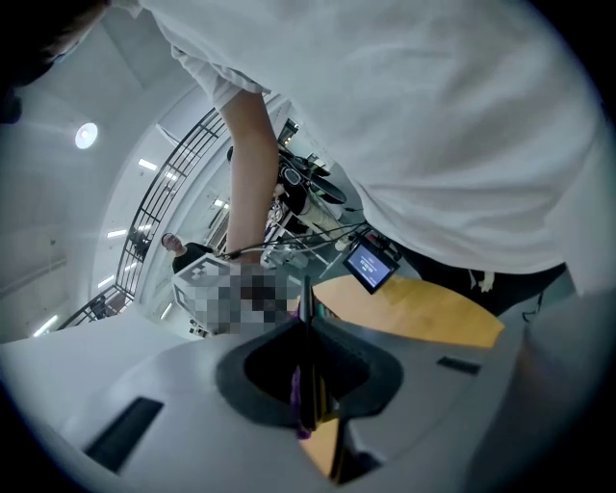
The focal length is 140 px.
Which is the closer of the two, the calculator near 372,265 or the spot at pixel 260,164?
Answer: the spot at pixel 260,164
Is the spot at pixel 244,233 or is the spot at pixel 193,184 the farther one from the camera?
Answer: the spot at pixel 193,184
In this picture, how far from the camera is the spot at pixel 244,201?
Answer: 25.5 centimetres
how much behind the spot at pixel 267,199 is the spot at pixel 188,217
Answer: 261.9 centimetres
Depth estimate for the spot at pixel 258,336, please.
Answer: 6.8 centimetres
